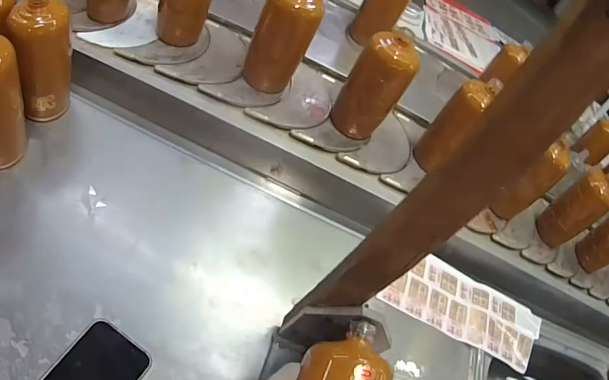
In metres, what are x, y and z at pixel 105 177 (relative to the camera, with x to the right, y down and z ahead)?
(-0.246, -0.014, 0.479)

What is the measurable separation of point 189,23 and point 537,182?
65.3 centimetres

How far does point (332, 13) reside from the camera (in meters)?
0.83

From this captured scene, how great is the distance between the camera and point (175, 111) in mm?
557

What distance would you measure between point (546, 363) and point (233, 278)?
58.8cm

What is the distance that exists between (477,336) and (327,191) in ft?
1.05

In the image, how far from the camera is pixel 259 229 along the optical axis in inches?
20.53

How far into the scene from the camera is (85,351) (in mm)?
345

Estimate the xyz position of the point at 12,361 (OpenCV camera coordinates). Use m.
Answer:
(-0.284, 0.177, 0.315)

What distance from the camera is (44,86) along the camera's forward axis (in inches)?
17.29

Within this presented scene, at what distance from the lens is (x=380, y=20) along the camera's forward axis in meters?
0.74

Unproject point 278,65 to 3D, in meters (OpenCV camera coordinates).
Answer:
(-0.037, -0.185, 0.603)

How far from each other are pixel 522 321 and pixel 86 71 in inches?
32.61

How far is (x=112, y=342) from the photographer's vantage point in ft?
1.20

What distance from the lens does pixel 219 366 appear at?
1.331 ft

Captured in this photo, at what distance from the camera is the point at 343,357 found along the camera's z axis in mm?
338

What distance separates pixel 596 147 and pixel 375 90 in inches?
25.10
